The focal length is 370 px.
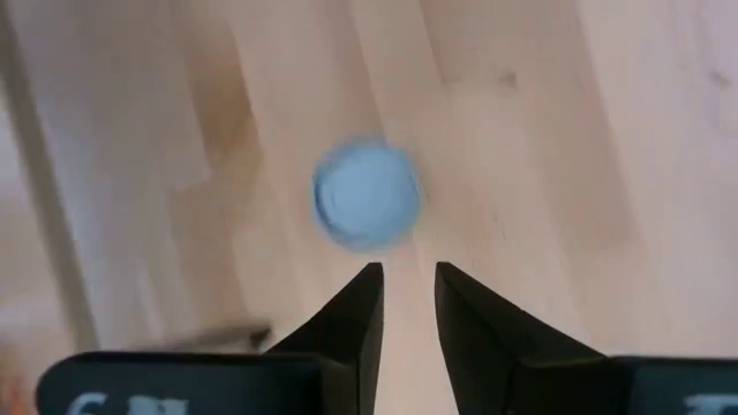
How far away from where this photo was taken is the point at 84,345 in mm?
324

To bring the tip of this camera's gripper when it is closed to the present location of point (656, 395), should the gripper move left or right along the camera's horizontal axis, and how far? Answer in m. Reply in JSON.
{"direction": "right", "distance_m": 0.017}

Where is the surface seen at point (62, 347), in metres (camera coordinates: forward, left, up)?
(0.329, 0.275, -0.121)

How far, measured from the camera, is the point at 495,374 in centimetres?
6.4

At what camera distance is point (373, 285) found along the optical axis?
8.8cm

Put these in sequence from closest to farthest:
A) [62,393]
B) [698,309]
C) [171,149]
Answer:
[62,393] < [698,309] < [171,149]

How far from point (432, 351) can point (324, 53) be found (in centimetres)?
22.9

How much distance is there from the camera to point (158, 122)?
304 mm

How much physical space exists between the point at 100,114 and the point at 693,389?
397 mm

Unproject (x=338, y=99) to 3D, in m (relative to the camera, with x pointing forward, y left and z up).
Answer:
(0.273, 0.025, 0.082)

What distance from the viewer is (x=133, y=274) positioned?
31.3cm

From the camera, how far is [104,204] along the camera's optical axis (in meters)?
0.317

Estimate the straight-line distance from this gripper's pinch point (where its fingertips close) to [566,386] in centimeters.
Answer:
6.6

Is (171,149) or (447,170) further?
(171,149)

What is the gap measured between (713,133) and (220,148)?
334 mm

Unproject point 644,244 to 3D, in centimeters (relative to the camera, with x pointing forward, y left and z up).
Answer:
(23.3, -17.1, -2.1)

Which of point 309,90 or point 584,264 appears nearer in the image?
point 584,264

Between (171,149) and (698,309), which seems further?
(171,149)

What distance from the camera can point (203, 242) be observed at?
11.77 inches

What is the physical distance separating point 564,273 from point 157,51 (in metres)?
0.352

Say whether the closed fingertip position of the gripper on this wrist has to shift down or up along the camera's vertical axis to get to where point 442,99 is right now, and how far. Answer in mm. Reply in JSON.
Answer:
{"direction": "up", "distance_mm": 96}

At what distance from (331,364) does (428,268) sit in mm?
228

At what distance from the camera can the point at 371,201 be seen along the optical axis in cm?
21.0

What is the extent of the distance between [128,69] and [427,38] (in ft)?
0.808

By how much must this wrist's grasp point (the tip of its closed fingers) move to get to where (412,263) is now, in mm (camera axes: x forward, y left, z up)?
(155, -18, -18)

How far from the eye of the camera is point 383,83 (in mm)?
266

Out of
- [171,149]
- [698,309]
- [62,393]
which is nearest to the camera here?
[62,393]
